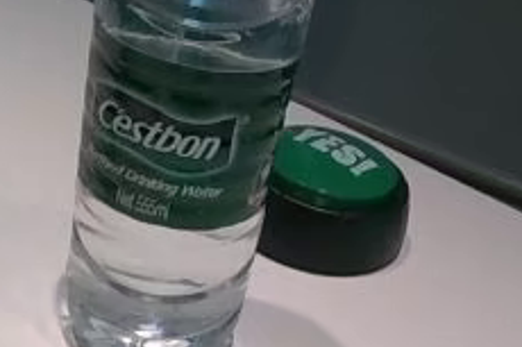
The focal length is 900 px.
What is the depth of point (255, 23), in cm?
22.8
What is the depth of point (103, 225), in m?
0.266
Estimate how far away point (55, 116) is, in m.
0.429
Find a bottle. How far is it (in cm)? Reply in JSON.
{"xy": [196, 73], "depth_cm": 23.2}
